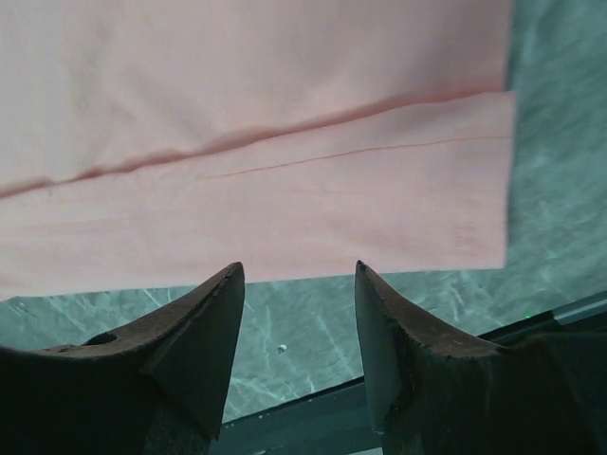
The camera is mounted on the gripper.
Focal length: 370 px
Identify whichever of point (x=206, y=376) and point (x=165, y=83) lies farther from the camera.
point (x=165, y=83)
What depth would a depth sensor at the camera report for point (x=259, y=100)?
187 mm
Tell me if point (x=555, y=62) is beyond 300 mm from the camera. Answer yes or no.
no
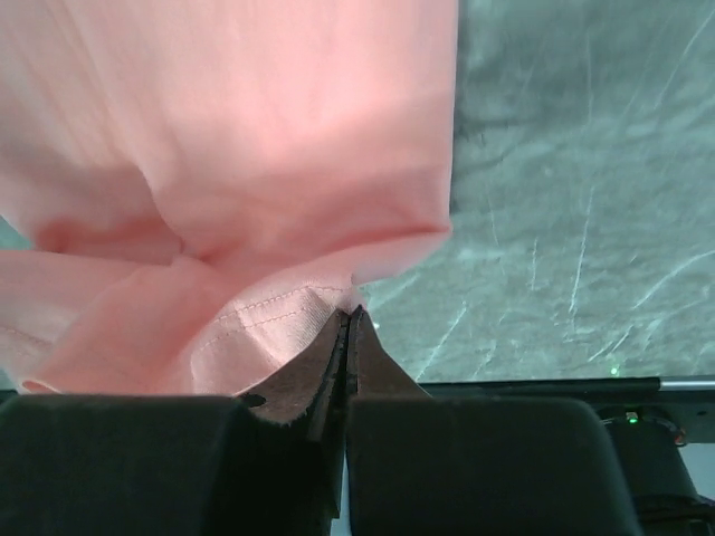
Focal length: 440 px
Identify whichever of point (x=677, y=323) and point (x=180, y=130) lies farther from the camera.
point (x=677, y=323)
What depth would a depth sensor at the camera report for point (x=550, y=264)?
226 mm
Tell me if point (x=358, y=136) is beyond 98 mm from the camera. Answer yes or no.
yes
